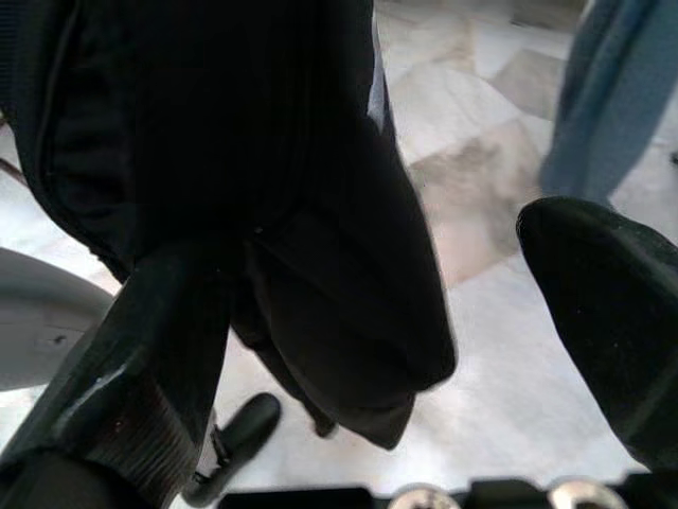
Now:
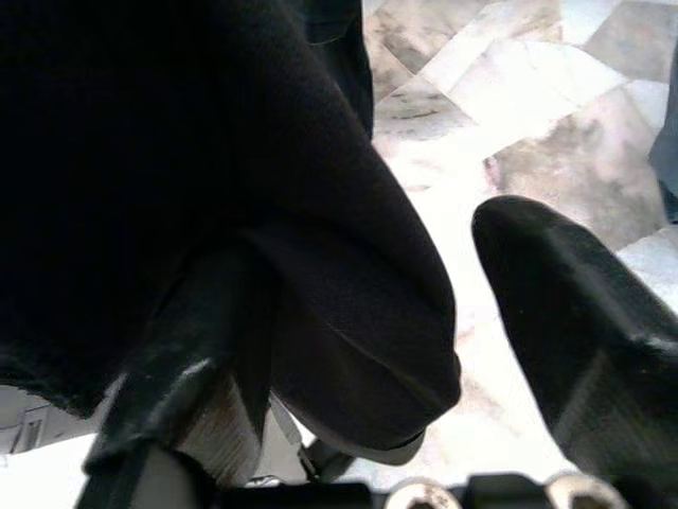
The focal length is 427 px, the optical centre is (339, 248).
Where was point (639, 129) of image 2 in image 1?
[530, 156]
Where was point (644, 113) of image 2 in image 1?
[534, 144]
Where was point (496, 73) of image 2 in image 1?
[417, 92]
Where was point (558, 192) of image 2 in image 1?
[464, 203]
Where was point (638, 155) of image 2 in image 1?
[528, 177]
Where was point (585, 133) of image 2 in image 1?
[488, 154]
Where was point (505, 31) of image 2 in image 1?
[427, 57]
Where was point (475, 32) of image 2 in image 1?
[401, 53]
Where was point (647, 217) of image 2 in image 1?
hidden
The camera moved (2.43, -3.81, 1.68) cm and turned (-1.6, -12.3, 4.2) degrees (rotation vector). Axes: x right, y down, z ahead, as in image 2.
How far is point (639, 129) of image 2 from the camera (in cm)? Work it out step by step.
Same point in image 1: (530, 156)
Lens distortion: small
Corrected for the turn = (530, 156) rotated by (1.6, 12.3, -4.2) degrees = (646, 111)
Shift in y = 111 - 129 = -18 px
Pixels from centre = 111 - 248 = -137 px
Depth = (focal length × move down - pixels from centre × move ahead) / shift = (427 × (-3.81) - (-137) × 1.68) / (-18) = (-1626.87 - (-230.16)) / (-18) = -1396.71 / (-18) = 77.6 cm
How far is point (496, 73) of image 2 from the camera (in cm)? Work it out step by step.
Same point in image 1: (417, 92)
Lens distortion: small
Corrected for the turn = (417, 92) rotated by (1.6, 12.3, -4.2) degrees = (505, 59)
Shift in y = 59 - 73 = -14 px
Pixels from centre = 59 - 248 = -189 px
Depth = (focal length × move down - pixels from centre × move ahead) / shift = (427 × (-3.81) - (-189) × 1.68) / (-14) = (-1626.87 - (-317.52)) / (-14) = -1309.35 / (-14) = 93.5 cm
